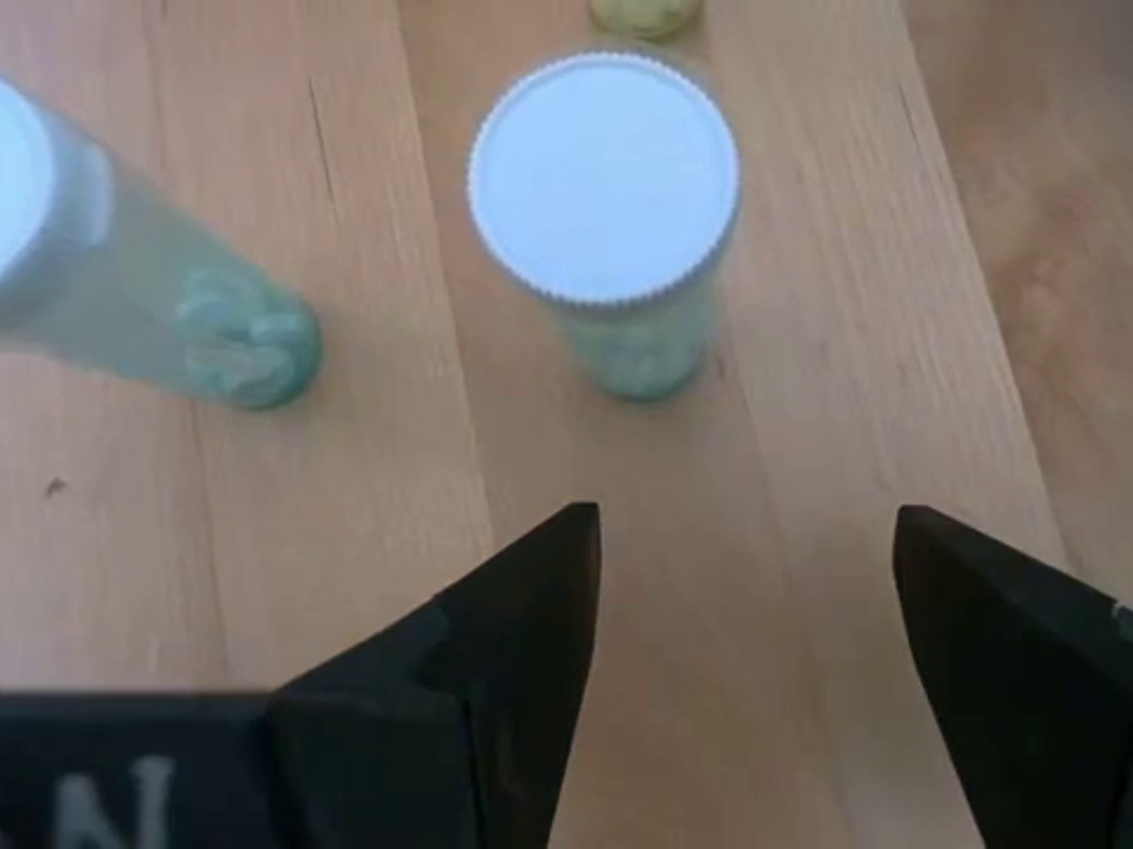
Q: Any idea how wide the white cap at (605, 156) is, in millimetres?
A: About 25 millimetres across.
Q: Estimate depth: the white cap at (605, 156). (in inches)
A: That's 2.9 inches.
